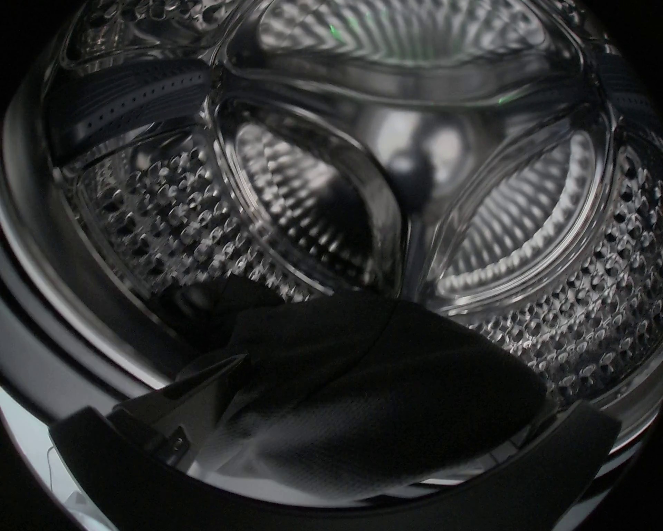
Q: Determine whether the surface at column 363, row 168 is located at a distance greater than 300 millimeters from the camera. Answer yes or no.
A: No
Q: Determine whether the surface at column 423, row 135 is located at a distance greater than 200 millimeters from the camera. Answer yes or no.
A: No
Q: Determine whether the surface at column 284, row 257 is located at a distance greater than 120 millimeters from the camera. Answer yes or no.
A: Yes
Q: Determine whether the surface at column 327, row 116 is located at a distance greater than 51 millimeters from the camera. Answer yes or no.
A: Yes
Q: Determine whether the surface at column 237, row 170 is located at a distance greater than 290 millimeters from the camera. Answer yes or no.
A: No
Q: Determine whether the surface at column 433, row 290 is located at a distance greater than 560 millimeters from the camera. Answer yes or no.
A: No
